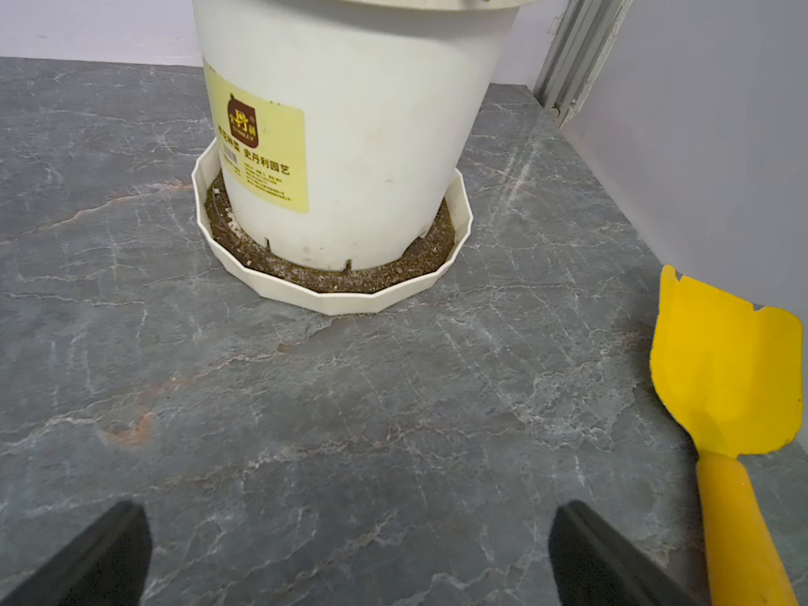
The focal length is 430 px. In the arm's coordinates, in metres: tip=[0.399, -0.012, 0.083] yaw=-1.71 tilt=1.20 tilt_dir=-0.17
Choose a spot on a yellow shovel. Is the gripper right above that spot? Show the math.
Yellow shovel: at (728, 349)
Where the gripper would land: (327, 588)
Gap right in the picture ≈ 0.203 m
Gap up in the picture ≈ 0.102 m
Picture right, in the arm's axes = (cos(yaw), sin(yaw)) = (cos(-1.71), sin(-1.71)) = (-0.139, -0.990)
Picture up, in the arm's axes = (-sin(yaw), cos(yaw)) = (0.990, -0.139)
Move = gap right × picture right + gap up × picture up = 0.203 × (-0.139, -0.990) + 0.102 × (0.990, -0.139) = (0.073, -0.215) m
Target = tip + move = (0.399, -0.012) + (0.073, -0.215) = (0.472, -0.227) m
Length of the move = √(0.073² + (-0.215)²) = 0.227 m
Lined up (within 0.02 m)? 0.227 ≥ 0.02, so no
